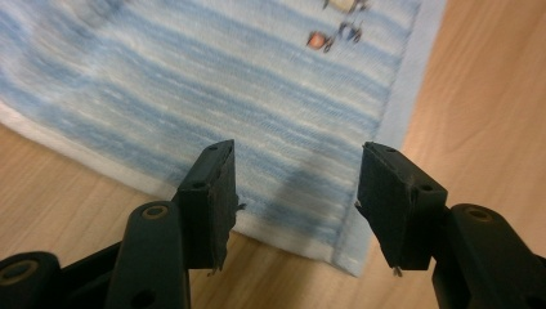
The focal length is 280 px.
> How far off is pixel (168, 74) from whoever took this picture?
(A) 6.3cm (B) 3.0cm (C) 13.1cm (D) 27.2cm
C
> Determine the distance from pixel (168, 74) to pixel (249, 107).
(A) 7.6cm (B) 4.1cm
B
> Check whether the distance from the camera to pixel (326, 207) is below 20cm.
(A) No (B) Yes
B
> How far away from the viewer does pixel (101, 23) sit?
(A) 13.2cm (B) 21.6cm (C) 35.3cm
A
> Give me the depth of pixel (121, 128).
(A) 12.4cm (B) 22.6cm
A
> Depth to pixel (262, 231), please.
(A) 4.3cm (B) 7.3cm (C) 12.2cm
C
